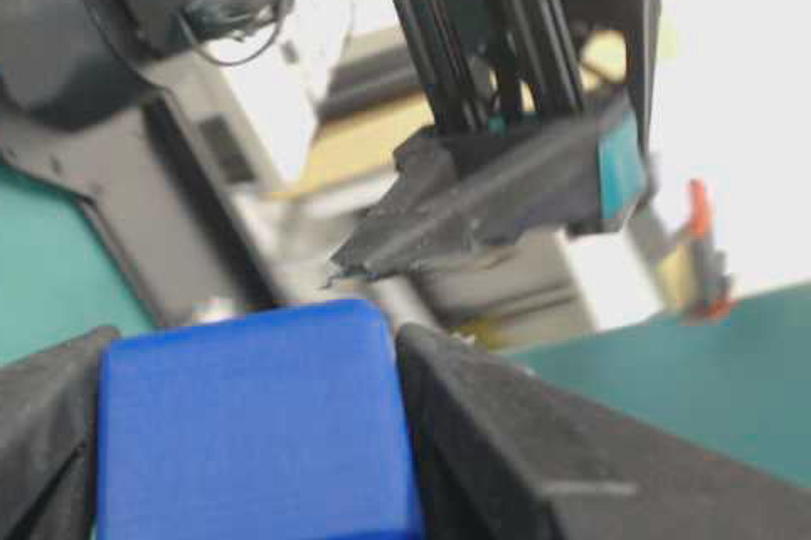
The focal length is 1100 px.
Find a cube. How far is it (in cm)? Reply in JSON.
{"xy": [254, 485], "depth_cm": 12.3}
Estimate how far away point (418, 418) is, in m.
0.141
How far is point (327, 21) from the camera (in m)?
1.130
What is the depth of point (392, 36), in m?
1.744
